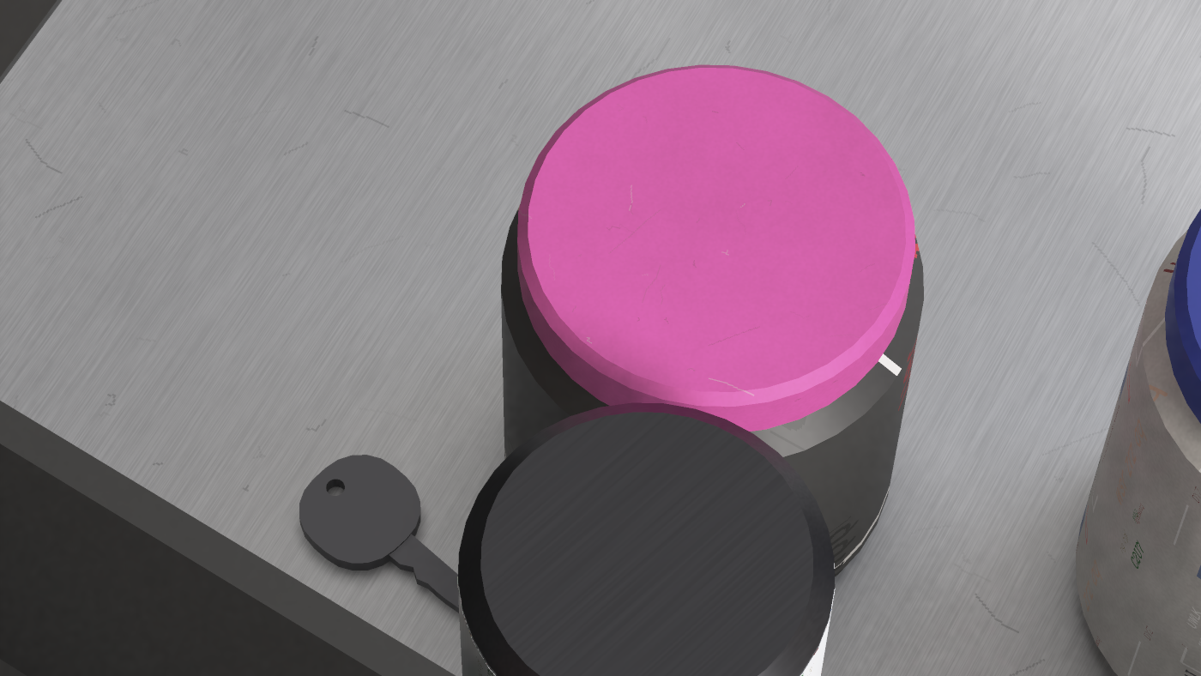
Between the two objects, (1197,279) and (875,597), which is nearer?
(1197,279)

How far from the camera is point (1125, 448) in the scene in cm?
68.9

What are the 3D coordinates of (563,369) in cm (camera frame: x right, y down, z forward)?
(-0.7, 0.6, 68.4)

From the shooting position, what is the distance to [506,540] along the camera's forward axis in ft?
2.048

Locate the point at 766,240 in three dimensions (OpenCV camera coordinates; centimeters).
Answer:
(3.2, -1.9, 68.3)

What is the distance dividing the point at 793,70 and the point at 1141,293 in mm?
95

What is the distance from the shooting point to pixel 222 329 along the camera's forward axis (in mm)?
784

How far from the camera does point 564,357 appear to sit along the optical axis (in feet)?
2.227

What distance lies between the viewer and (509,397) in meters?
0.722

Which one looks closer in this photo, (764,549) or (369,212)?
(764,549)

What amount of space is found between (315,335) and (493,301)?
40mm

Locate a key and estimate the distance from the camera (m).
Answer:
(372, 522), 0.757 m

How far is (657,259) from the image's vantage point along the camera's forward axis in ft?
2.234

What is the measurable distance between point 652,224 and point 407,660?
4.42 inches

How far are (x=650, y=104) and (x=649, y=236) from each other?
0.098 feet

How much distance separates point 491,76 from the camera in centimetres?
81.7

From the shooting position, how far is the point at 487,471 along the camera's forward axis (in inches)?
30.23

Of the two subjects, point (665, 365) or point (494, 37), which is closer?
point (665, 365)
